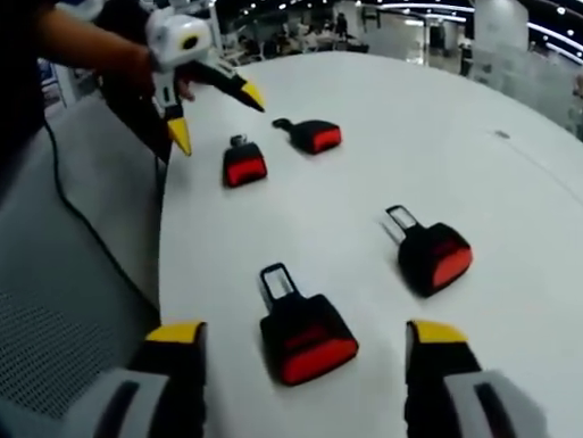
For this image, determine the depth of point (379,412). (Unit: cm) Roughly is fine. Approximately 10 centimetres.
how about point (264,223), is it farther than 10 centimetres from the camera Yes.
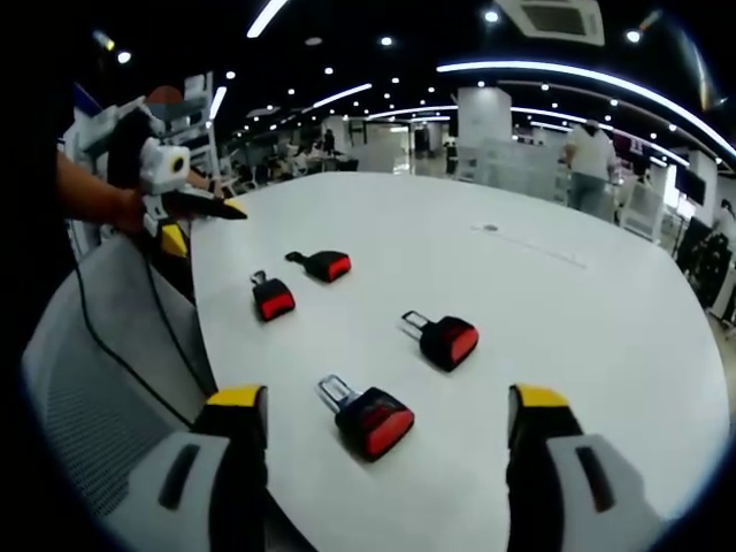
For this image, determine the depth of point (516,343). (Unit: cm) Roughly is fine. Approximately 24 centimetres.
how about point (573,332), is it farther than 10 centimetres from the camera Yes.
